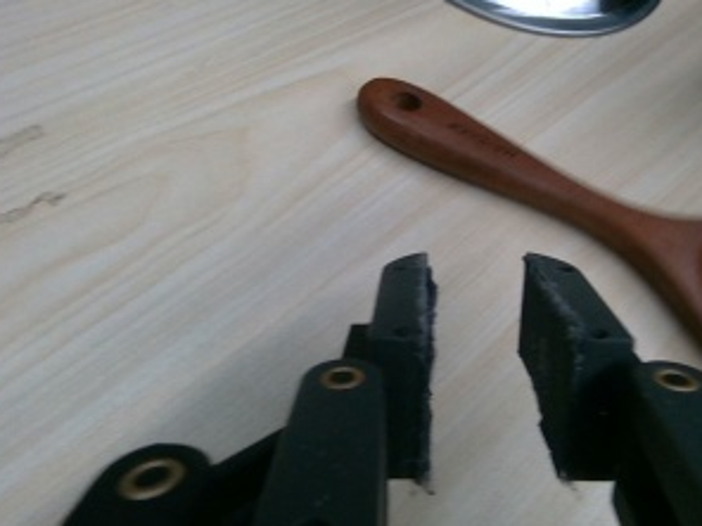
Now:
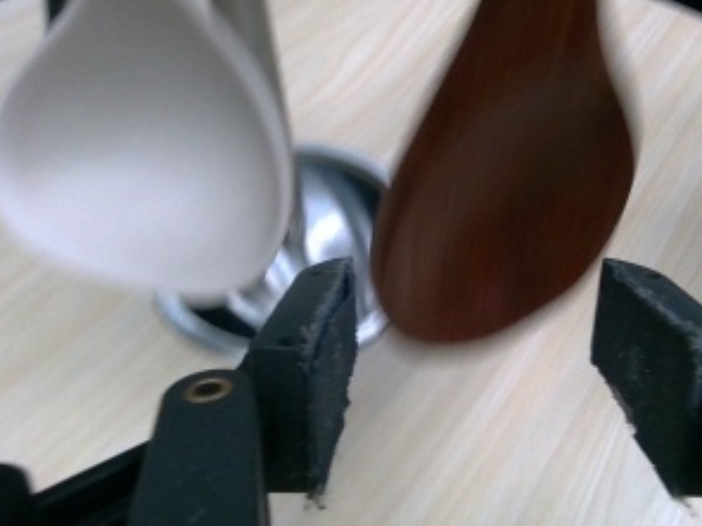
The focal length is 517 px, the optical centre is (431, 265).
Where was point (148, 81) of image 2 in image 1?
out of view
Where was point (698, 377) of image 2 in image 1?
on the gripper
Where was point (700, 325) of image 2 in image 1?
on the gripper
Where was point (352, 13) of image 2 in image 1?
out of view
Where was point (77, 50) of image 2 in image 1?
out of view
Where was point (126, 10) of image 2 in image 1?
out of view
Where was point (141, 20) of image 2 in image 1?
out of view
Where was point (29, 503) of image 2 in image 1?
on the gripper
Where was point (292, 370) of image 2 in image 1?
on the gripper
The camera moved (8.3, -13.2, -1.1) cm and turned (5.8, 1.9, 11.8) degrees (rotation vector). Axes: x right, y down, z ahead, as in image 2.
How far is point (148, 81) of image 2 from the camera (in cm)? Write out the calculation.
Same point in image 1: out of view, so can't triangulate
Depth ≈ 13.6 cm
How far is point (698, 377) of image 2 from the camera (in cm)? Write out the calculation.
Same point in image 1: it moves with the camera, so can't triangulate
Depth ≈ 7.2 cm
